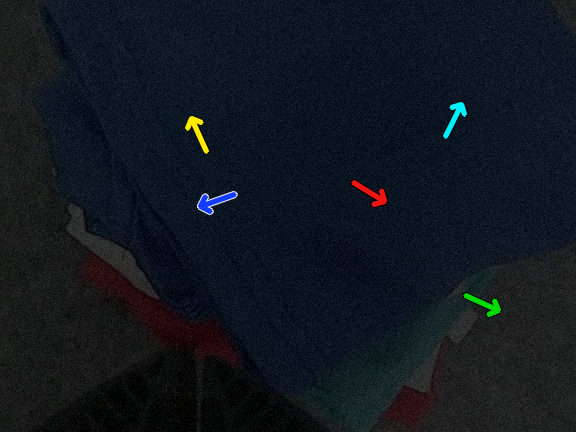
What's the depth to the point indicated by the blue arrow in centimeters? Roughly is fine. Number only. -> 22
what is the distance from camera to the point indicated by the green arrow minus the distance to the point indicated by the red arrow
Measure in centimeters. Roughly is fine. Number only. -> 11
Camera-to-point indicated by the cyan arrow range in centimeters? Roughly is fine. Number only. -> 25
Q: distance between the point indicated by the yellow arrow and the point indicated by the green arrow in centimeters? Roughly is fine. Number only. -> 18
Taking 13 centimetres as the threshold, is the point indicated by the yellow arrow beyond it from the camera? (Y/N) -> Y
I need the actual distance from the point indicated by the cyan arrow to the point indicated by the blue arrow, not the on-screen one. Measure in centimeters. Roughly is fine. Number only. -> 9
